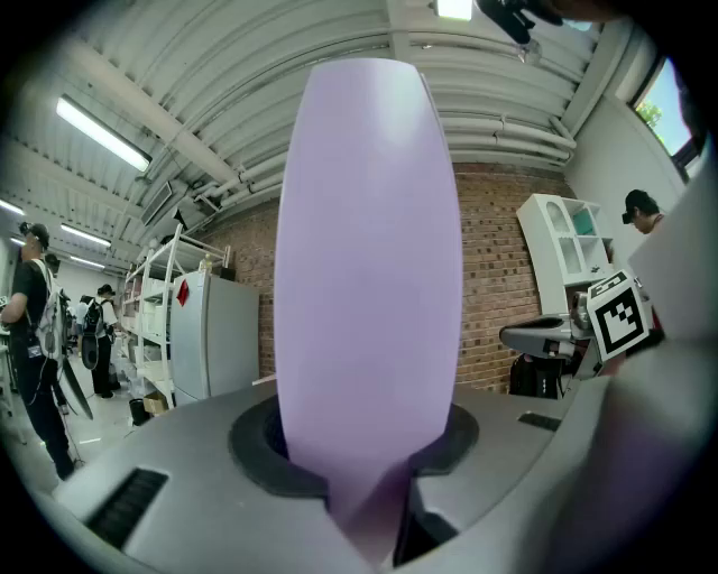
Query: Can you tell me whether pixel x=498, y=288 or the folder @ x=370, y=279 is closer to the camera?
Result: The folder @ x=370, y=279.
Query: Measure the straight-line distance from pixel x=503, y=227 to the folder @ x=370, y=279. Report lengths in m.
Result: 1.64 metres.
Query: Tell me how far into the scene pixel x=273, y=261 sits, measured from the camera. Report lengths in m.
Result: 1.48 metres.
